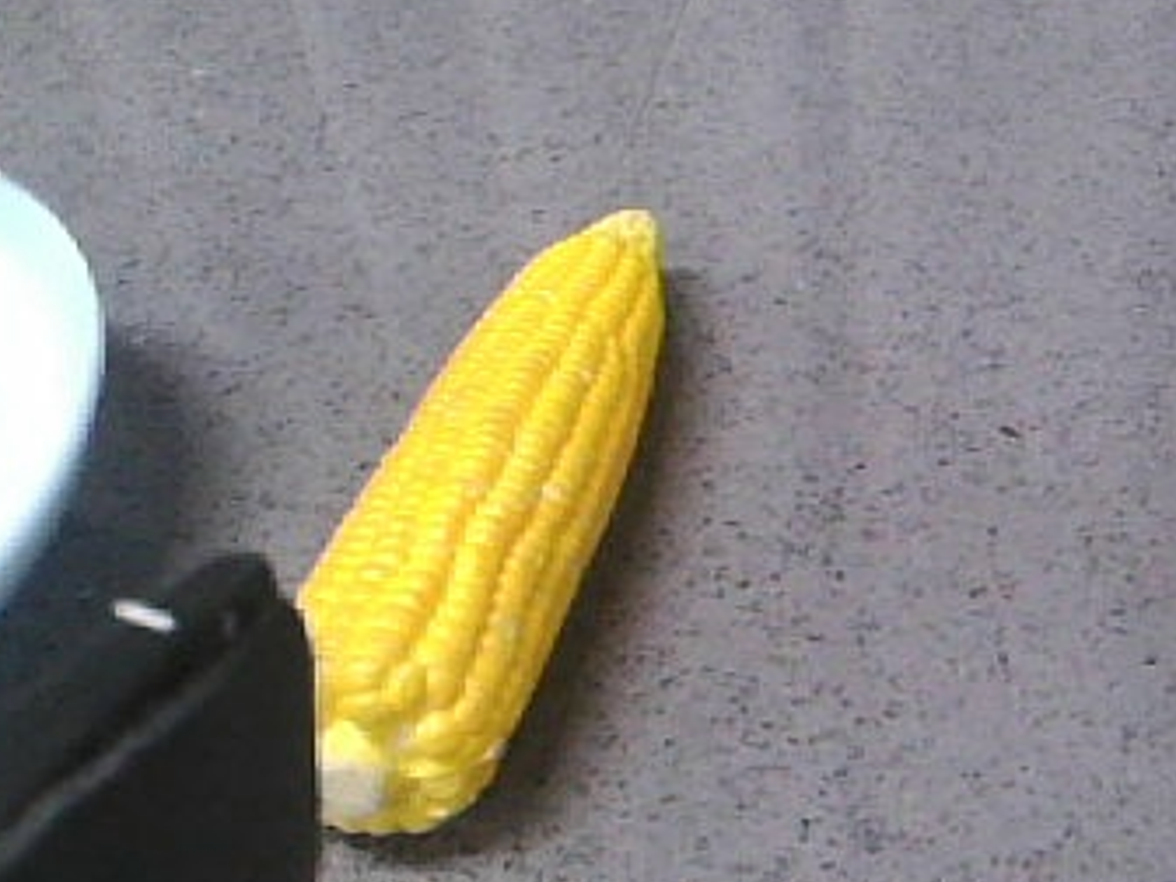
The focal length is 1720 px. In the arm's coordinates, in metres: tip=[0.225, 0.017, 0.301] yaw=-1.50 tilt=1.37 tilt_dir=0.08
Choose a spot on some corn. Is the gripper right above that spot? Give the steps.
Corn: at (439, 593)
Spot straight below the gripper: below the image
Offset right in the image: about -0.087 m
Offset up in the image: about 0.149 m
Image right, in the arm's axes = (cos(yaw), sin(yaw)) = (cos(-1.50), sin(-1.50)) = (0.071, -0.997)
Image up, in the arm's axes = (-sin(yaw), cos(yaw)) = (0.997, 0.071)
Move = offset right * image right + offset up * image up = -0.087 * (0.071, -0.997) + 0.149 * (0.997, 0.071) = (0.142, 0.097) m
Goal = tip + move = (0.225, 0.017) + (0.142, 0.097) = (0.367, 0.114) m
Distance to move = sqrt(0.142^2 + 0.097^2) = 0.172 m
Lined up (within 0.02 m)? 0.172 >= 0.02, so no
